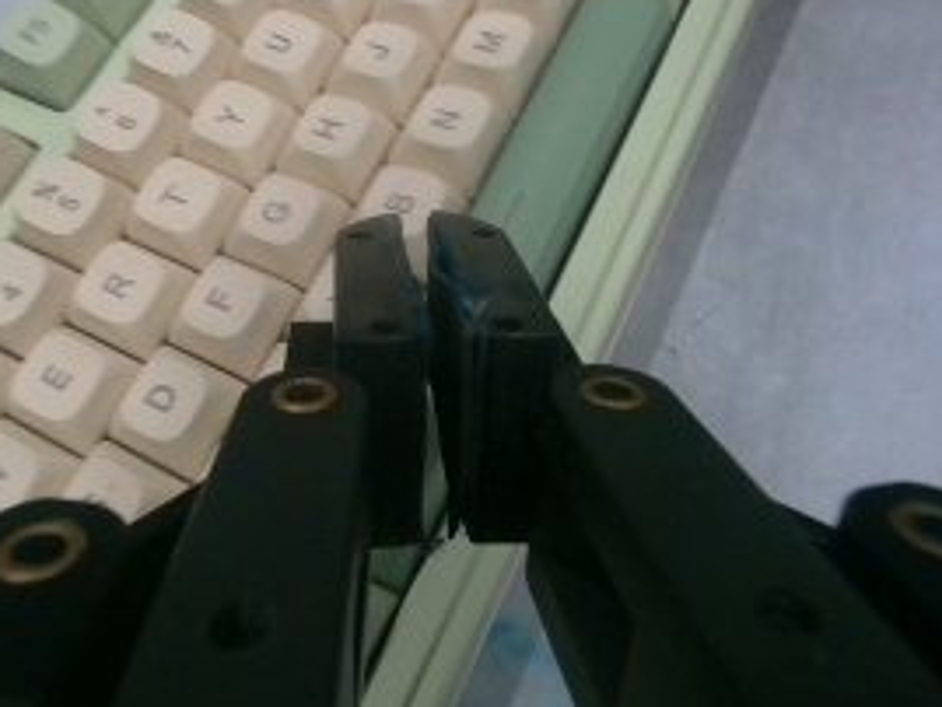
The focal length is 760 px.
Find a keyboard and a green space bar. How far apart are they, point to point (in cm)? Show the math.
Keyboard: at (267, 75), depth ≈ 14.5 cm
Green space bar: at (558, 155), depth ≈ 13.0 cm
Offset in the image plane ≈ 5.5 cm
Depth offset = 14.5 − 13.0 = 1.5 cm
Distance = √(offset in the image plane² + depth offset²) = √(5.5² + 1.5²) = 5.7 cm
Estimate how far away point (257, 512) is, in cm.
6.2
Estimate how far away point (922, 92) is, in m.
0.154
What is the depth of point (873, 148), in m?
0.151
